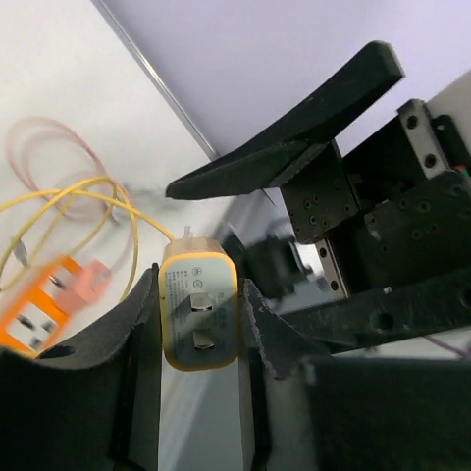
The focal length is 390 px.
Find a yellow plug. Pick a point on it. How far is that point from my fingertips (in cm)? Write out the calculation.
Where the fingertips would meet: at (207, 283), depth ≈ 14.9 cm
Yellow plug: at (197, 320), depth ≈ 12.7 cm
Forward = object depth − fingertip depth = 12.7 − 14.9 = -2.2 cm
Right of the fingertips ≈ -0.2 cm
Down from the fingertips ≈ 1.0 cm
Straight-line distance = √(forward² + right² + down²) = √((-2.2)² + (-0.2)² + 1.0²) = 2.4 cm
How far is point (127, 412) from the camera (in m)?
0.070
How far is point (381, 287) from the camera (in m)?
0.191
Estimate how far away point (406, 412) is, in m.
0.031
